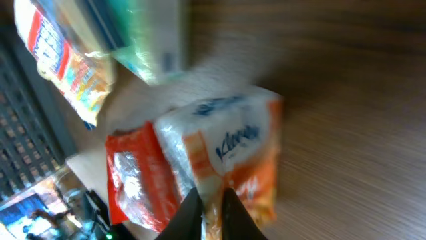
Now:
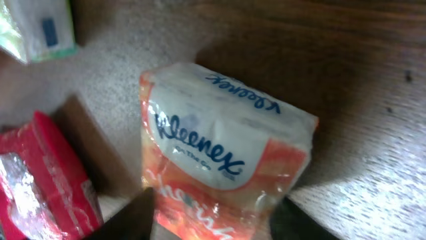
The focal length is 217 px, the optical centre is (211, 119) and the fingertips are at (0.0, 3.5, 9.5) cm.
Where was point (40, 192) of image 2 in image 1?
[143, 185]
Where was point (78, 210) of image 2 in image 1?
[169, 204]
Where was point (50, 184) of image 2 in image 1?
[150, 179]
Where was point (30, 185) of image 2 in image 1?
[136, 178]
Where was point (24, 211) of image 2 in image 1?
[130, 198]
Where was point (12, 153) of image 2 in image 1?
[127, 152]
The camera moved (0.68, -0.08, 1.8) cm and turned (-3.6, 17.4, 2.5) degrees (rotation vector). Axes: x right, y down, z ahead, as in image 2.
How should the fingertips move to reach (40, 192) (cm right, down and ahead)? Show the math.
Same point in image 1: (143, 185)
Lens distortion: small
With the camera's turn undone = (143, 185) rotated by (3.6, -17.4, -2.5) degrees = (66, 184)
Parallax in x = 66 - 40 = 26 px
Pixels from centre = 66 - 211 = -145 px
Depth = (focal length * move right - pixels from centre * move ahead) / parallax = (217 * 0.68 - (-145) * 1.8) / 26 = (147.56 - (-261)) / 26 = 408.56 / 26 = 15.7 cm
Right of the camera ≈ -12.5 cm
Down from the camera ≈ 5.4 cm
Offset = (right, down, depth) - fingertips = (-12.5, 5.4, 15.7) - (0.0, 3.5, 9.5) = (-12.5, 1.9, 6.2) cm
Would the fingertips close on that exact spot? no
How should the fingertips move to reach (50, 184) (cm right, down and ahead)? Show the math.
Same point in image 1: (150, 179)
Lens distortion: small, but the shift is too small to rely on once the turn is undone
Estimated depth ≈ 14.4 cm
Right of the camera = (x - centre x) * depth / focal length = (50 - 211) * 14.4 / 217 = -10.7 cm
Down from the camera = (y - centre y) * depth / focal length = (184 - 119) * 14.4 / 217 = 4.3 cm
Offset = (right, down, depth) - fingertips = (-10.7, 4.3, 14.4) - (0.0, 3.5, 9.5) = (-10.7, 0.8, 4.9) cm
Would the fingertips close on that exact spot? no
